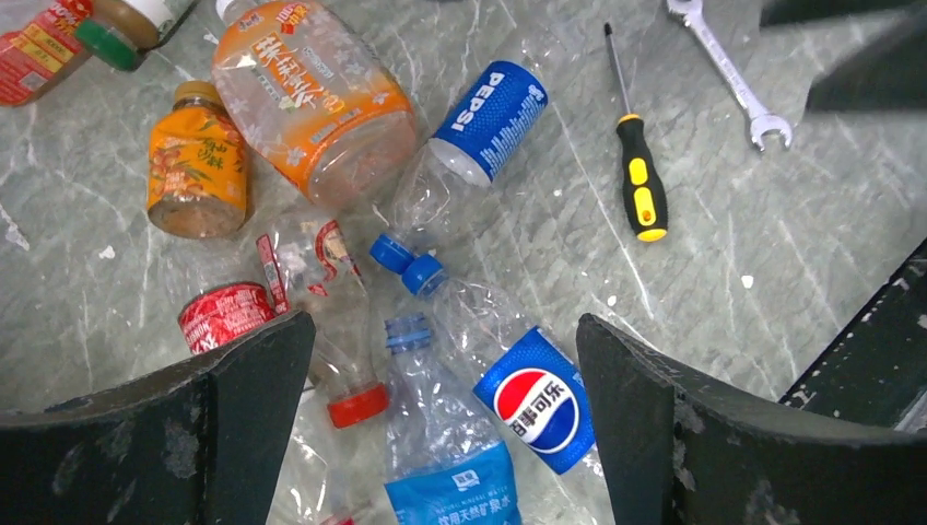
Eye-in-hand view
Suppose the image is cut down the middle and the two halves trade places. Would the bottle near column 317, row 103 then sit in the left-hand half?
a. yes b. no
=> b. no
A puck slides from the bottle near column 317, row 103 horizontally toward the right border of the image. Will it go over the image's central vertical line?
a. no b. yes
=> b. yes
